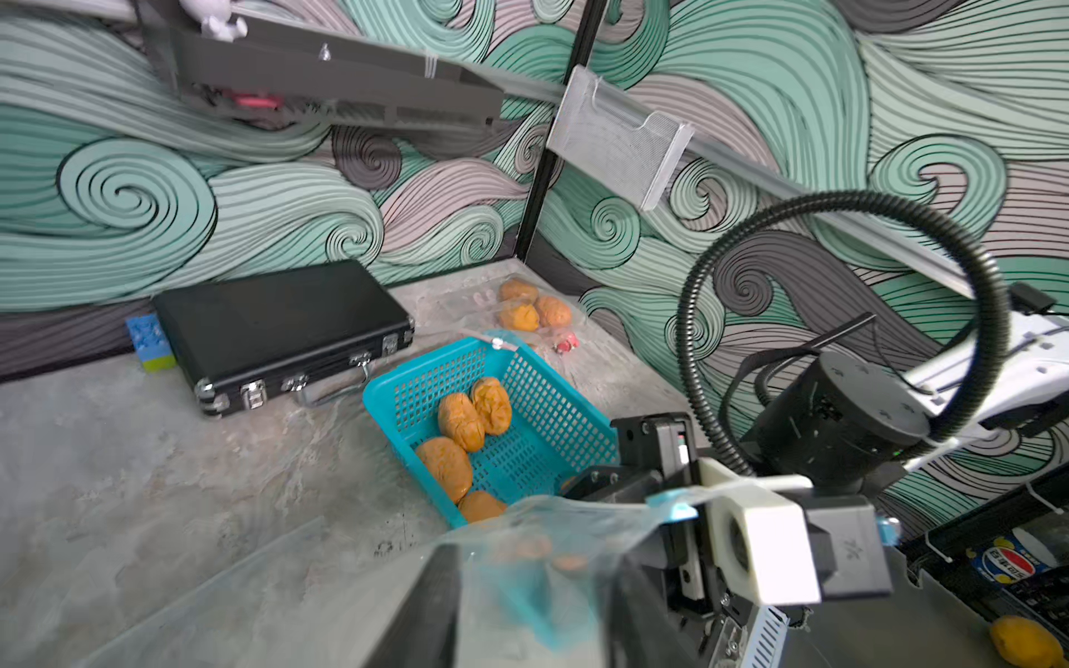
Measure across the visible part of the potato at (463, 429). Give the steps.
Physical span: about 8.5 cm
Edges: (445, 397), (475, 451)
Span in the image = sqrt((475 - 445)^2 + (451 - 397)^2) = 62 px
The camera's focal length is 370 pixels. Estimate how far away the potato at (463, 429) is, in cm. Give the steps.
Depth = focal length * physical span / span in the image = 370 * 8.5 / 62 = 50.7 cm
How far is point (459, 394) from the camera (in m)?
0.57
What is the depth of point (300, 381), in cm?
53.2
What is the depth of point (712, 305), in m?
0.80
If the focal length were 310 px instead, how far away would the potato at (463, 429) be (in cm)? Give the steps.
Depth = focal length * physical span / span in the image = 310 * 8.5 / 62 = 42.5 cm
